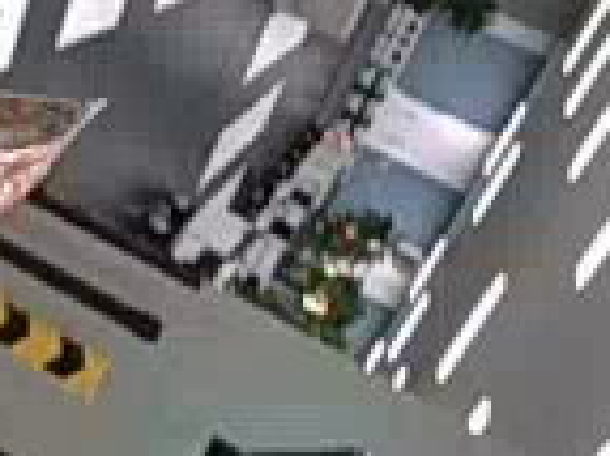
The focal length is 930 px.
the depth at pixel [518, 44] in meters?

approximately 13.89 meters

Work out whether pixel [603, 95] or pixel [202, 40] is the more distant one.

pixel [603, 95]

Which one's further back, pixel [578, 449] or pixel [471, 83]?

pixel [471, 83]

